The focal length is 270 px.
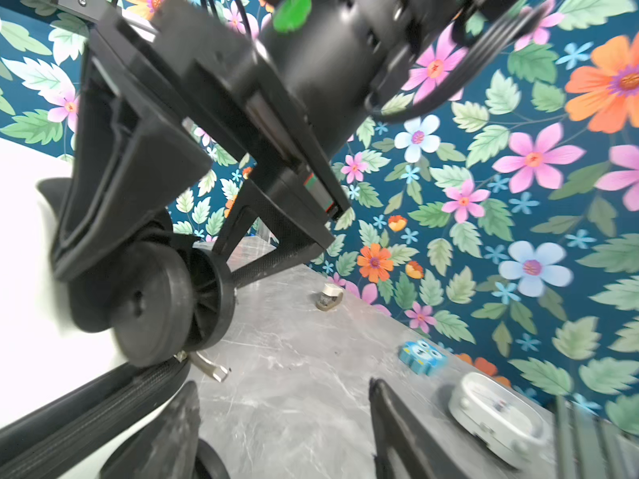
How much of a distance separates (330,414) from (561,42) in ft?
1.963

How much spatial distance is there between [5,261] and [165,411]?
0.077 metres

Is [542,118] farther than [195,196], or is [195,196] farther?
[195,196]

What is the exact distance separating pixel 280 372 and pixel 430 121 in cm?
51.5

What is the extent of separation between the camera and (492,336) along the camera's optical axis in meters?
0.528

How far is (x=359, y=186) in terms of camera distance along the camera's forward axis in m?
0.666

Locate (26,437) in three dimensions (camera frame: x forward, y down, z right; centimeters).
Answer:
(9.3, 7.5, -11.7)

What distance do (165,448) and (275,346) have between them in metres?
0.355

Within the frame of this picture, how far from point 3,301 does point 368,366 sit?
419mm

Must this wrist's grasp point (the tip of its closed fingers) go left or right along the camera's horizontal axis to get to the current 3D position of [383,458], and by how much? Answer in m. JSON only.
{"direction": "right", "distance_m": 0.031}

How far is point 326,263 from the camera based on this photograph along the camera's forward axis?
0.739 metres

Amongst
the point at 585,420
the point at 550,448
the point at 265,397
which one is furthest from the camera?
the point at 585,420

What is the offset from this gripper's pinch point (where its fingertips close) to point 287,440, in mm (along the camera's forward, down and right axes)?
(185, 147, -23)

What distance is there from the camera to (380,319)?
56.0 centimetres

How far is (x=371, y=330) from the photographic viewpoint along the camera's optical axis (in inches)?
20.09

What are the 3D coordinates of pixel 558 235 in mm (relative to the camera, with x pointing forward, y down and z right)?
(468, -5, 372)

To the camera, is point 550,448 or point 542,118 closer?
point 550,448

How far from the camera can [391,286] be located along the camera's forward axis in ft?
2.080

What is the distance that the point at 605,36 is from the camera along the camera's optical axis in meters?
0.424

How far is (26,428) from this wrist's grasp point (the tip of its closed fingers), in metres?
0.107

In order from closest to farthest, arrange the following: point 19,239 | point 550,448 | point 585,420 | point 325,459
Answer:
point 19,239 → point 325,459 → point 550,448 → point 585,420

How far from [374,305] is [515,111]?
0.435 meters

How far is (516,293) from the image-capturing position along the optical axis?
505mm

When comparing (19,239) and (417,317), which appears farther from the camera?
(417,317)

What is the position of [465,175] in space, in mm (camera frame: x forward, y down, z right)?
(533, -111, 268)

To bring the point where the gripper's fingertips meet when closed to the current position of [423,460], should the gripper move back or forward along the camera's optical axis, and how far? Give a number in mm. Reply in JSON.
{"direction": "back", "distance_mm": 28}

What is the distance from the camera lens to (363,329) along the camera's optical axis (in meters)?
0.506
